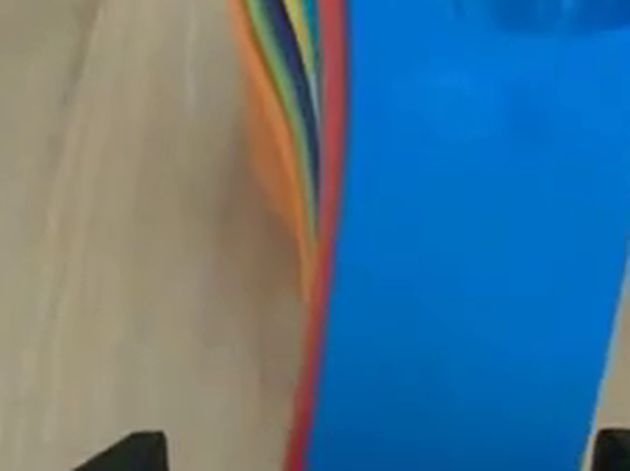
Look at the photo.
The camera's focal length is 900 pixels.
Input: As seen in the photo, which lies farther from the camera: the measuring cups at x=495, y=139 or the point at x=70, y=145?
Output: point at x=70, y=145
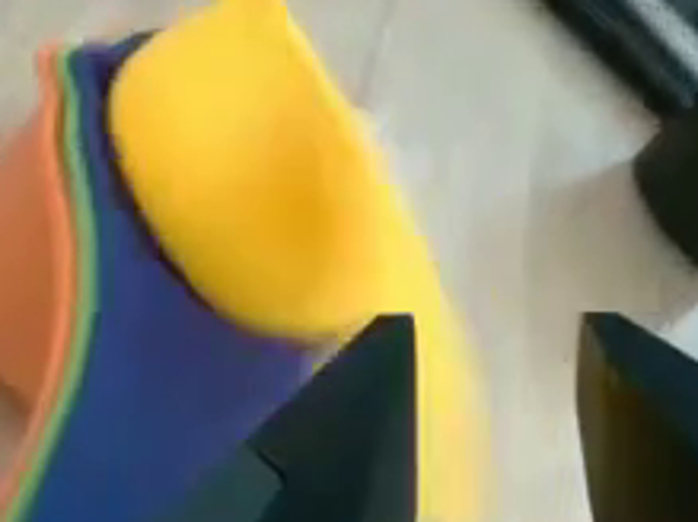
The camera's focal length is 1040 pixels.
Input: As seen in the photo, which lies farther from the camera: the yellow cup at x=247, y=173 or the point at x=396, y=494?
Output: yellow cup at x=247, y=173
